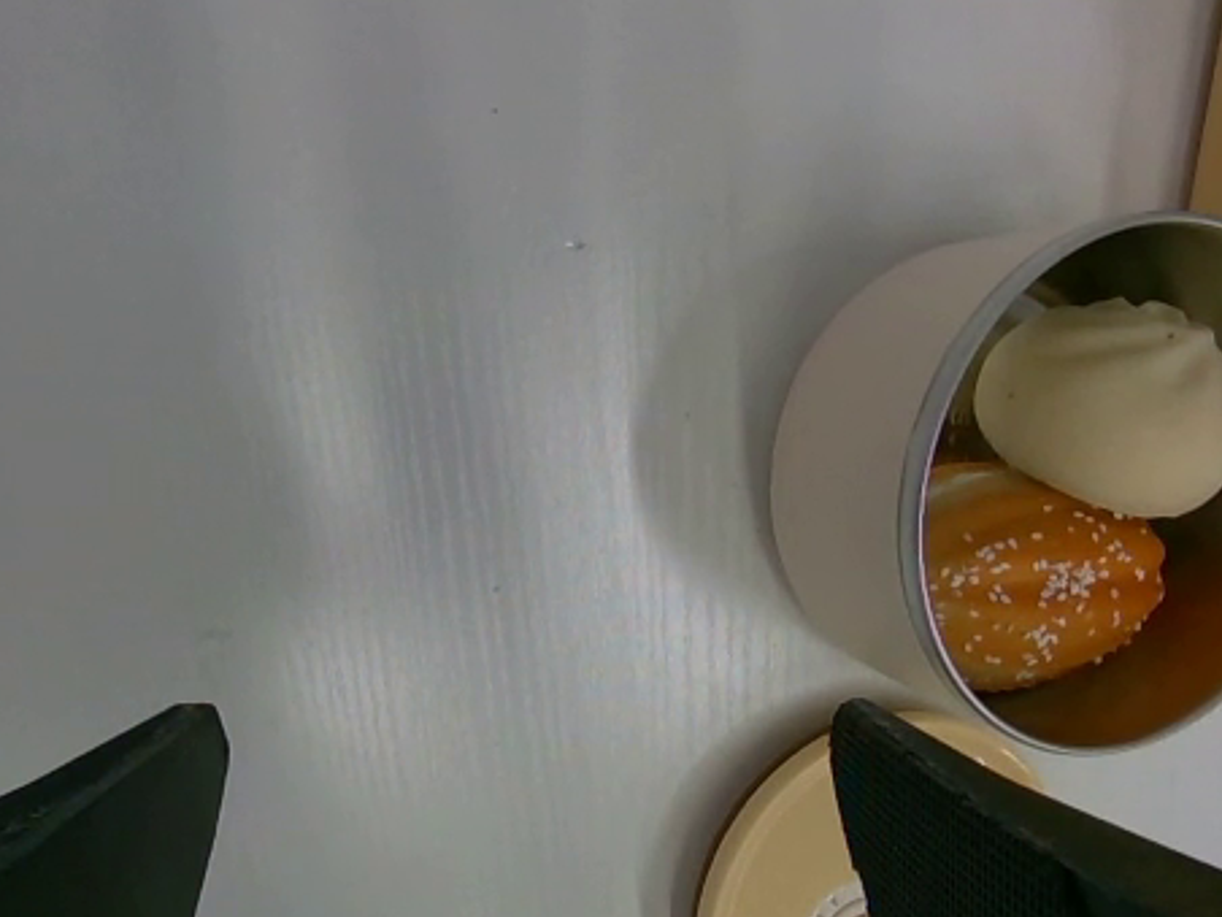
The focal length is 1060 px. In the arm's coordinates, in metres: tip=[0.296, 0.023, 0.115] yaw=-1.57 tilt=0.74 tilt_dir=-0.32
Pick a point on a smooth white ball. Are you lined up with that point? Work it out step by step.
Smooth white ball: at (1115, 404)
Spot straight below the gripper: (400, 603)
Offset right in the image ≈ 0.149 m
Offset up in the image ≈ 0.045 m
Image right, in the arm's axes = (cos(yaw), sin(yaw)) = (cos(-1.57), sin(-1.57)) = (0.001, -1.000)
Image up, in the arm's axes = (-sin(yaw), cos(yaw)) = (1.000, 0.001)
Move = offset right × image right + offset up × image up = 0.149 × (0.001, -1.000) + 0.045 × (1.000, 0.001) = (0.045, -0.149) m
New position = tip + move = (0.296, 0.023) + (0.045, -0.149) = (0.341, -0.126) m
Distance to move = √(0.045² + (-0.149)²) = 0.156 m
Lined up (within 0.02 m)? 0.156 ≥ 0.02, so no
